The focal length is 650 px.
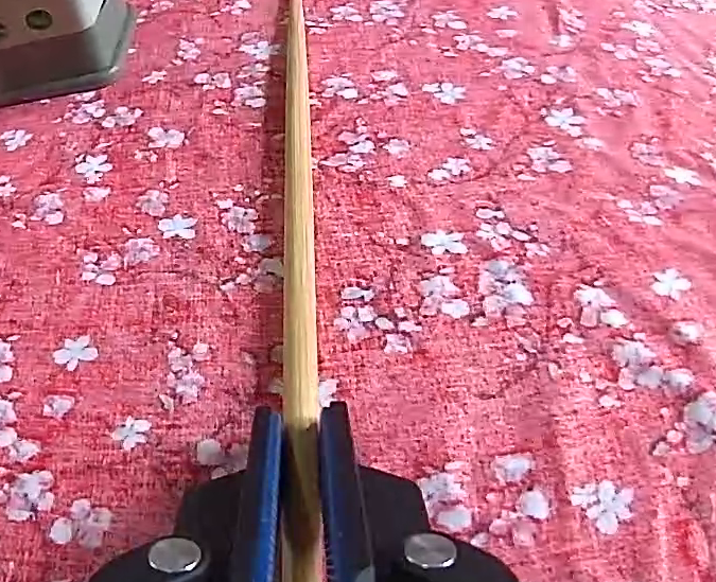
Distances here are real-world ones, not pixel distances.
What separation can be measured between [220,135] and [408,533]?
5.51 inches

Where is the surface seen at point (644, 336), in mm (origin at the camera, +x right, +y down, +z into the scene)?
(66, 11, 141)

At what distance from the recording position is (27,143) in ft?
0.634

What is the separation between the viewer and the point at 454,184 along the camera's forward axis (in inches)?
6.76

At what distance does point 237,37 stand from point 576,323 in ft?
0.510

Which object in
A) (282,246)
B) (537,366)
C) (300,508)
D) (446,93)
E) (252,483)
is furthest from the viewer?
(446,93)

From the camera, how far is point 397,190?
0.562 ft

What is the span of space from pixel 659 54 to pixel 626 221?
91 millimetres

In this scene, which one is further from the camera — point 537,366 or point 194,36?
point 194,36

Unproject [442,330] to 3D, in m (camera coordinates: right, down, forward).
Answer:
(0.019, 0.009, 0.145)

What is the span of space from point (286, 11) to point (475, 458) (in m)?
0.180

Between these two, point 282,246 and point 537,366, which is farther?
point 282,246

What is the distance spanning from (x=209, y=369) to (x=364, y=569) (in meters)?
0.078

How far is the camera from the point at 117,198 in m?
0.174

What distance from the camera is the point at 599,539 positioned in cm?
11.4

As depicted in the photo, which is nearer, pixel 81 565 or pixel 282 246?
pixel 81 565

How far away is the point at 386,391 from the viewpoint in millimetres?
137

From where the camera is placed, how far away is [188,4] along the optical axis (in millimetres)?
237

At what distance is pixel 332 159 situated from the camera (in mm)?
180

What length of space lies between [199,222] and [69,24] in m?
0.091

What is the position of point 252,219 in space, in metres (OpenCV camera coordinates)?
(-0.027, -0.018, 0.167)

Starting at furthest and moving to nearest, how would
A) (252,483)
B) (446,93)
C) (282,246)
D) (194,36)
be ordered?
(194,36), (446,93), (282,246), (252,483)

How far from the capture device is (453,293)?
0.151 metres
